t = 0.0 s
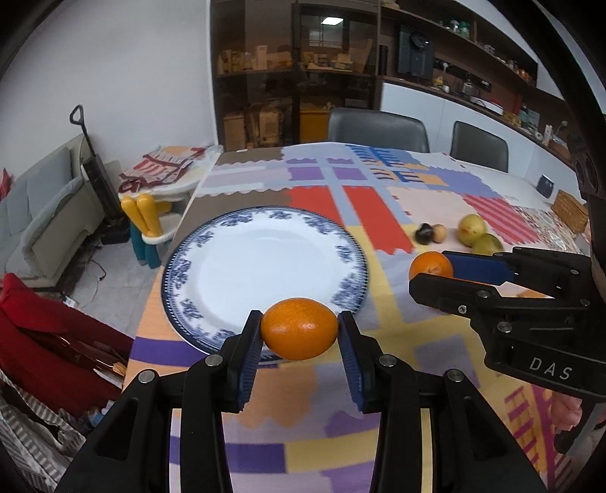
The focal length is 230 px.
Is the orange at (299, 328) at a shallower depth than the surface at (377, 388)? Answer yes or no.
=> No
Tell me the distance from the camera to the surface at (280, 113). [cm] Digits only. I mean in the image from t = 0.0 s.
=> 110.7
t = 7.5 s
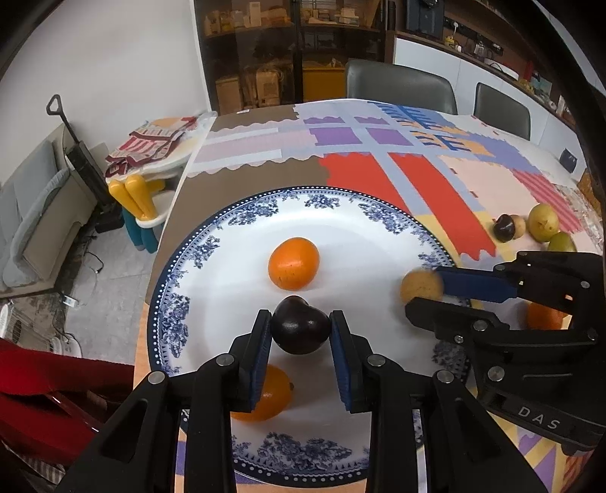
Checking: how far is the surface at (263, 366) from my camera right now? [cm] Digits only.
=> 8.6
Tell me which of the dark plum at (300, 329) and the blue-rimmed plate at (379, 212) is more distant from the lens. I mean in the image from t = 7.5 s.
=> blue-rimmed plate
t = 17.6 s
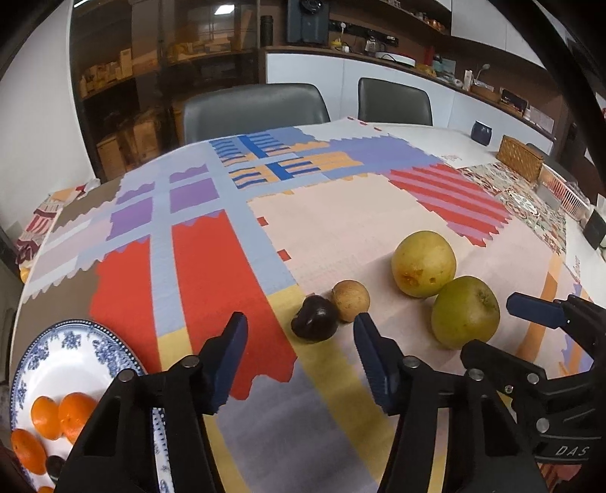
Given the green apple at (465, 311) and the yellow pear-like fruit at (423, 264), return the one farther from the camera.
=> yellow pear-like fruit
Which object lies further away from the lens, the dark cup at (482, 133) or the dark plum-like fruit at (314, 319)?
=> dark cup
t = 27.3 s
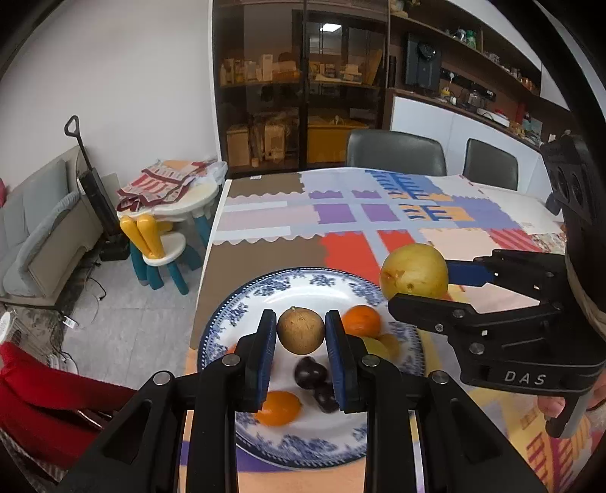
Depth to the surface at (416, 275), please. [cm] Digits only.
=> 13.0
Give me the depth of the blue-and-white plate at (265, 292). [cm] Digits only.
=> 26.0
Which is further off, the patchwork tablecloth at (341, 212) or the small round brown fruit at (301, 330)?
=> patchwork tablecloth
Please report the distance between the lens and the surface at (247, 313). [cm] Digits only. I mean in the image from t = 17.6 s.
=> 15.3
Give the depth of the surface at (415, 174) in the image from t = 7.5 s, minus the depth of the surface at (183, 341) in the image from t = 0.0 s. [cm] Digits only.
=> 6.2
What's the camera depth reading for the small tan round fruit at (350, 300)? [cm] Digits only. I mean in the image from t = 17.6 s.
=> 13.6
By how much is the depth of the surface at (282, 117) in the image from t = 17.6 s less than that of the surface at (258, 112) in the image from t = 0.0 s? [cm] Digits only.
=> 61.6
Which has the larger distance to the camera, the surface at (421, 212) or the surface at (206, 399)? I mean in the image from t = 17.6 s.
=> surface at (421, 212)
